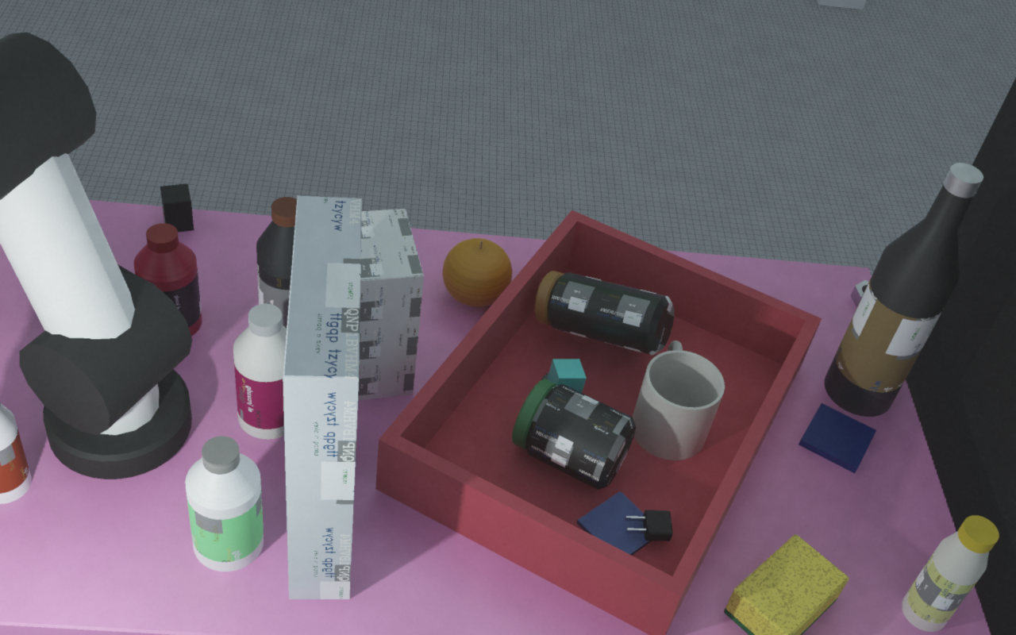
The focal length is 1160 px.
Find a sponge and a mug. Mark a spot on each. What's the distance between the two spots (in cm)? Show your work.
Sponge: pixel (786, 591), depth ≈ 103.0 cm
Mug: pixel (683, 387), depth ≈ 119.9 cm
Gap in the image plane ≈ 18.3 cm
Depth gap = 119.9 − 103.0 = 16.9 cm
Distance = √(gap in the image plane² + depth gap²) = √(18.3² + 16.9²) = 24.9 cm
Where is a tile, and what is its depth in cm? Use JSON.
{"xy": [615, 525], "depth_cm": 109.6}
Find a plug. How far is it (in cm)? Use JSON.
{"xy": [653, 525], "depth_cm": 108.0}
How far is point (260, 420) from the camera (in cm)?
110.9
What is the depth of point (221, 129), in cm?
249.5
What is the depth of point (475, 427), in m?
1.167
